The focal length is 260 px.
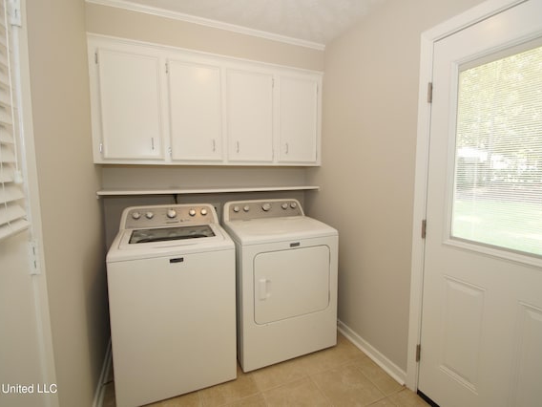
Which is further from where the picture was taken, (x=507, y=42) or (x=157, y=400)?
(x=157, y=400)

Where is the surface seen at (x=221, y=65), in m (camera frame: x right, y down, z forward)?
(-0.40, -1.12, 2.14)

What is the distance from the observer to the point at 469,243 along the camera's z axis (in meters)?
1.36

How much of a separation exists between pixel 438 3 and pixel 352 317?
2254 mm

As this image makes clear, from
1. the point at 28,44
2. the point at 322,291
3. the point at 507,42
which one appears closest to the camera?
the point at 28,44

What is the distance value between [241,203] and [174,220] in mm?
584

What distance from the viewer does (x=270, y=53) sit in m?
2.31

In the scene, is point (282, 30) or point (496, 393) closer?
point (496, 393)

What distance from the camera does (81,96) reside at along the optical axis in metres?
1.65

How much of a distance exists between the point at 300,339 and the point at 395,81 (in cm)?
197

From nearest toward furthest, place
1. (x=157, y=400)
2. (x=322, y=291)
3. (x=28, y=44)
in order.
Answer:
(x=28, y=44) → (x=157, y=400) → (x=322, y=291)

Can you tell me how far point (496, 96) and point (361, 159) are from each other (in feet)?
3.01

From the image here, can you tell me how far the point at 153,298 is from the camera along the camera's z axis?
61.8 inches

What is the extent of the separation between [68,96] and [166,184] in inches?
41.1

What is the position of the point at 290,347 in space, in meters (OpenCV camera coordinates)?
(0.15, 1.09, 1.97)

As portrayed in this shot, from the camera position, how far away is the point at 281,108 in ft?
7.77

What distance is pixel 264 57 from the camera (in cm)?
229

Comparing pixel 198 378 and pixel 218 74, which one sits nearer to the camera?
pixel 198 378

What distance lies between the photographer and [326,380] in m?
1.81

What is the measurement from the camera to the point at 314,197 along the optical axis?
2.73 meters

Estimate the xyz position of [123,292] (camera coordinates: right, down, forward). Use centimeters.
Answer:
(-84, 51, 152)

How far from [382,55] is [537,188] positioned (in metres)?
1.26

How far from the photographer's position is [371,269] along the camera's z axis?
1996 mm
